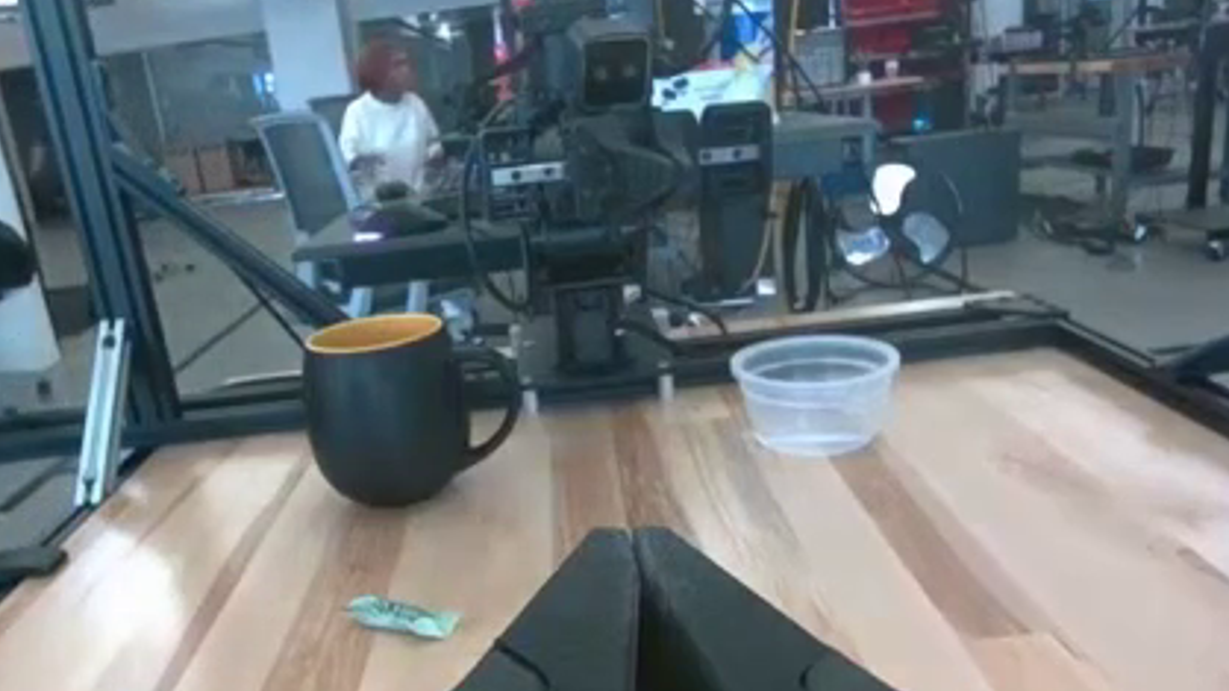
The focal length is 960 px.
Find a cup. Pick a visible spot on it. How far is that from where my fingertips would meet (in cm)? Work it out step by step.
Where the fingertips would meet: pixel (631, 562), depth: about 10.9 cm
Cup: pixel (380, 374), depth: about 57.7 cm
Forward = object depth - fingertip depth = 57.7 - 10.9 = 46.8 cm
Right of the fingertips: about -10.5 cm
Down from the fingertips: about -3.3 cm
Distance = sqrt(forward^2 + right^2 + down^2) = sqrt(46.8^2 + (-10.5)^2 + (-3.3)^2) = 48.1 cm
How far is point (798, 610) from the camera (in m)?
0.448
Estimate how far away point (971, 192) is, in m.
3.788
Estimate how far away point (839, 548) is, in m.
0.498
